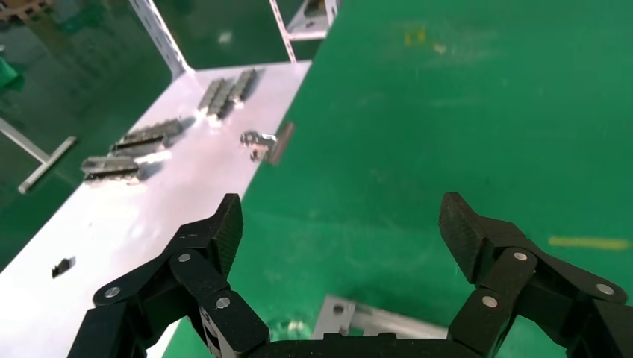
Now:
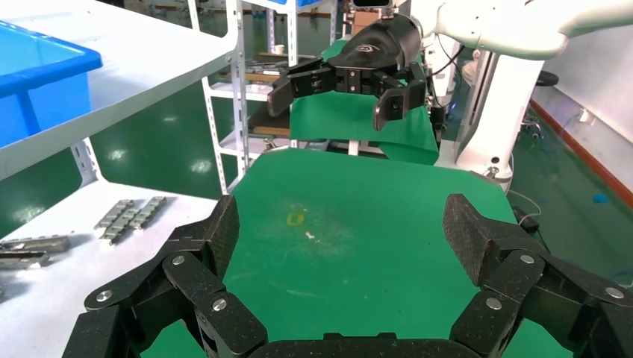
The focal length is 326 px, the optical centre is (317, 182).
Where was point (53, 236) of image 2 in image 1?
[166, 121]
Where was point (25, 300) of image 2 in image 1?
[162, 175]
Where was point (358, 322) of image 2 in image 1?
[538, 118]
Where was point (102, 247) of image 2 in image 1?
[211, 124]
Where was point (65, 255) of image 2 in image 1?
[181, 135]
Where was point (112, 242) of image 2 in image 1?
[218, 118]
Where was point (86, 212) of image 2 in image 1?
[186, 99]
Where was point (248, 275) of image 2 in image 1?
[378, 98]
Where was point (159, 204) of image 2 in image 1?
[251, 76]
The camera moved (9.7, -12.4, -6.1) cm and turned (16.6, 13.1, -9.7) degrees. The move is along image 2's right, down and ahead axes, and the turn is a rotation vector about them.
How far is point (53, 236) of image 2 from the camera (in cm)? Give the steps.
Match in image 1: (166, 121)
Lens distortion: small
Without the rotation = (166, 121) rotated by (-16.6, -13.1, 9.7) degrees = (75, 180)
Disparity in y = 180 - 236 = -56 px
Pixels from centre = 180 - 182 = -2 px
Depth = (focal length · move down - pixels from centre · move ahead) / disparity = (326 · (-12.4) - (-2) · (-6.1)) / (-56) = (-4042.4 - 12.2) / (-56) = -4054.6 / (-56) = 72.4 cm
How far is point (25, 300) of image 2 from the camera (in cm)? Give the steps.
Match in image 1: (162, 175)
Lens distortion: small
Without the rotation = (162, 175) rotated by (-16.6, -13.1, 9.7) degrees = (47, 239)
Disparity in y = 239 - 300 = -61 px
Pixels from centre = 239 - 182 = 57 px
Depth = (focal length · move down - pixels from centre · move ahead) / disparity = (326 · (-12.4) - 57 · (-6.1)) / (-61) = (-4042.4 - (-347.7)) / (-61) = -3694.7 / (-61) = 60.6 cm
